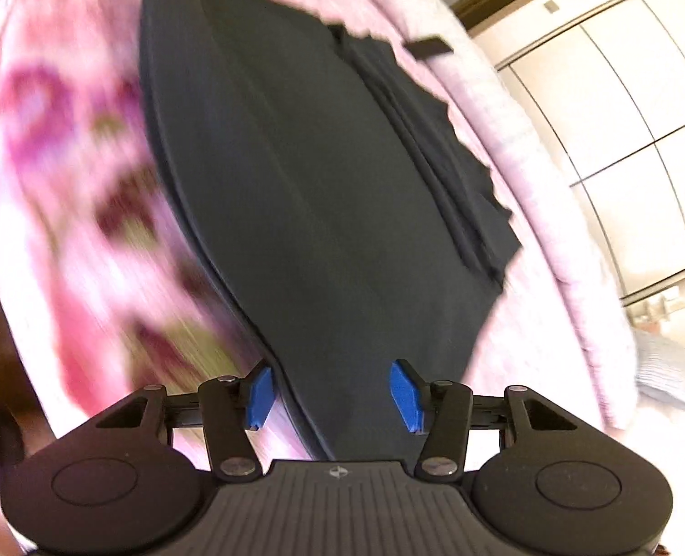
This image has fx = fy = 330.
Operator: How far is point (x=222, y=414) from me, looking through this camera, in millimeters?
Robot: Maybe 73 mm.
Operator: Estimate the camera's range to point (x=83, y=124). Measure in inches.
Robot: Somewhere near 4.8 in.
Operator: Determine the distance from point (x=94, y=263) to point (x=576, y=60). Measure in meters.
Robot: Roughly 2.452 m in a straight line.
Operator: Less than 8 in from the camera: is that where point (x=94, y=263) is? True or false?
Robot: True
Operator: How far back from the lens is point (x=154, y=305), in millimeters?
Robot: I'd say 125 mm.
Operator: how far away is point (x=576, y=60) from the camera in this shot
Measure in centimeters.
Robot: Roughly 137.3 cm.
